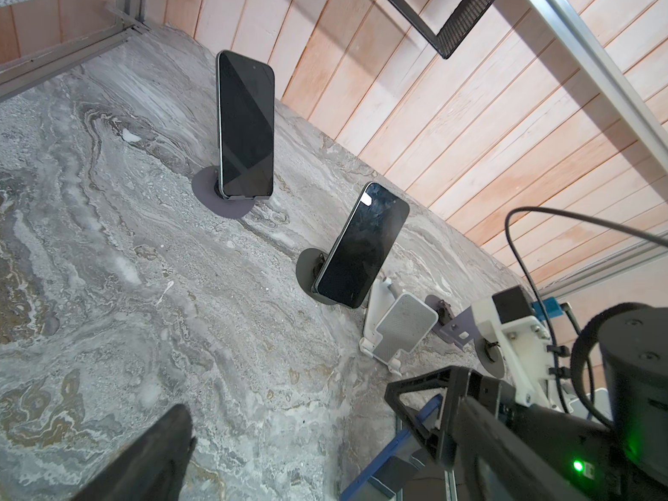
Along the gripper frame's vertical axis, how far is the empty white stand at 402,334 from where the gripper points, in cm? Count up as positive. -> -17.8
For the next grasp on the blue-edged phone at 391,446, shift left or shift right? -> right
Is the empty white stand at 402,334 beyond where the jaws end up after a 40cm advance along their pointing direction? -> No.
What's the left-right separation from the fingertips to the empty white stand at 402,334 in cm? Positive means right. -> 11.2
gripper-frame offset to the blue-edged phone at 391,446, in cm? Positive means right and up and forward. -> [6.2, -16.2, 9.0]
